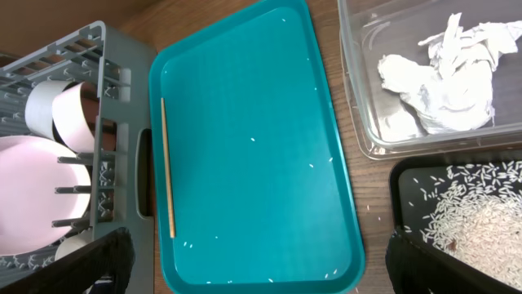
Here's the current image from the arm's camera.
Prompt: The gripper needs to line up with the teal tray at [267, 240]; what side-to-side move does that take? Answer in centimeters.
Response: 1.0 right

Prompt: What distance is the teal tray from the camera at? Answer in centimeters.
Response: 35.6

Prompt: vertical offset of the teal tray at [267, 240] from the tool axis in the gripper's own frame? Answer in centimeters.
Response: 19.3 down

